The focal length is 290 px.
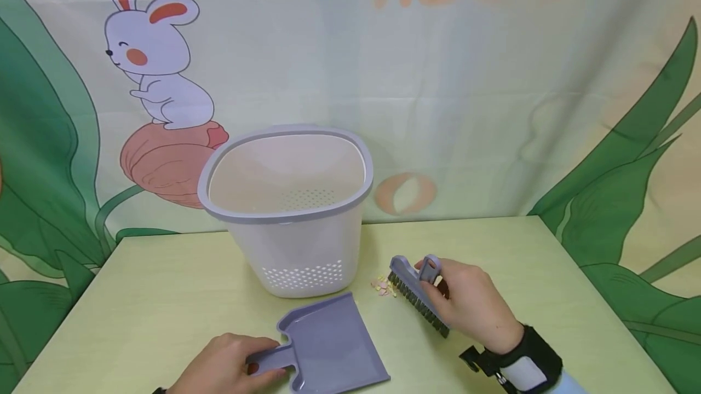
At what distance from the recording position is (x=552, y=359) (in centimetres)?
32.2

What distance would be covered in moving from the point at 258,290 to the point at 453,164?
0.482 metres

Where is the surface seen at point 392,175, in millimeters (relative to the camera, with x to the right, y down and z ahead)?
(74, -47, 631)

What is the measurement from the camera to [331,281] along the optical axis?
1.701 ft

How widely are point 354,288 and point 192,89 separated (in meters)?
0.482

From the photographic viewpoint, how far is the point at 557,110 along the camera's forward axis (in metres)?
0.518

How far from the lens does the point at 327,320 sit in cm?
52.1

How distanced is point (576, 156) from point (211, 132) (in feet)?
2.253

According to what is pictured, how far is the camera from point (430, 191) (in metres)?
0.665

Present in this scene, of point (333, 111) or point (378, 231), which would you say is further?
point (378, 231)

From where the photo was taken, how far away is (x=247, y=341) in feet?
1.355

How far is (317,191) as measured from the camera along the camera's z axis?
0.624 m

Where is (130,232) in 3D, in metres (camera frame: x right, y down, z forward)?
(-0.521, 0.093, 0.670)

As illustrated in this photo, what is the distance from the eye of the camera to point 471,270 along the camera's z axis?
1.229 ft

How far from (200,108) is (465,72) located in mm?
434

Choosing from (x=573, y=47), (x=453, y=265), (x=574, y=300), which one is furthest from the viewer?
(x=574, y=300)

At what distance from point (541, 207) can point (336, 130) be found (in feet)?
1.810

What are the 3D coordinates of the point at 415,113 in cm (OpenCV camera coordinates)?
(10.2, -16.2, 51.9)

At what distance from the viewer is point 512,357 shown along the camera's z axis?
0.322 m

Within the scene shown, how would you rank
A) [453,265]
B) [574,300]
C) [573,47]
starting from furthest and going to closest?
[574,300], [573,47], [453,265]

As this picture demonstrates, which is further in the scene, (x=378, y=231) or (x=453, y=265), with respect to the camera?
(x=378, y=231)

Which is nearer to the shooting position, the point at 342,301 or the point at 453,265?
the point at 453,265

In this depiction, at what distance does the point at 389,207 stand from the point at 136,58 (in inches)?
21.07
